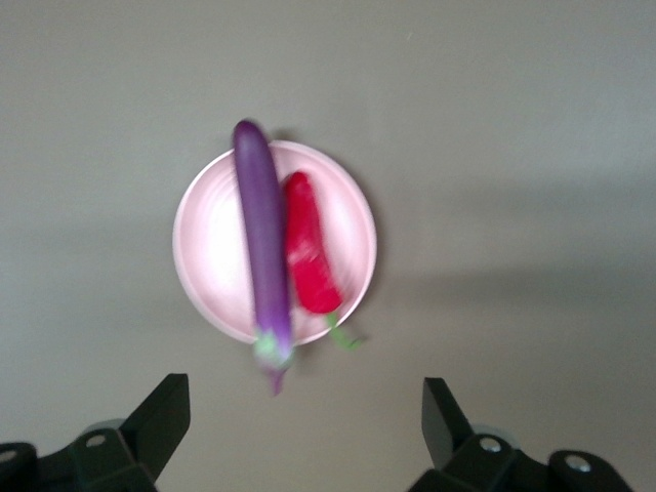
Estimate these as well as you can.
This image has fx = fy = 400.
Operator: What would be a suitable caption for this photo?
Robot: A purple eggplant and a red chili pepper rest on a pink plate.
Operator: Tell me the distance from the camera to point (221,151). Reply in plain English.
Robot: In this image, the depth of point (221,151) is roughly 401 mm.
Operator: Tell me the distance from the camera to the eggplant located at (261,236). Reply in plain English.
Robot: In camera coordinates, the eggplant located at (261,236) has a depth of 345 mm.
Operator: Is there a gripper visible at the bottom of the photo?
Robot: Yes, a black one.
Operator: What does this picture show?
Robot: It shows a long purple eggplant and a red pepper with a green stem lying on a round pink plate on a gray surface, with black gripper fingers at the bottom edge.
